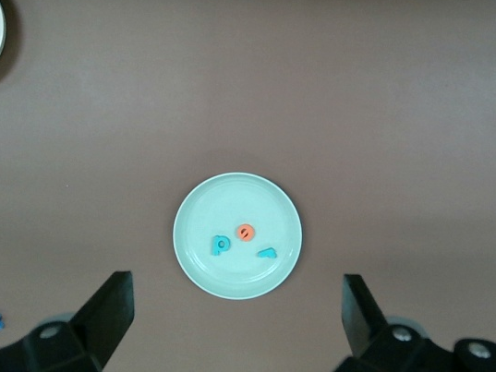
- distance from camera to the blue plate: 56.9 cm
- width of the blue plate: 19.9 cm
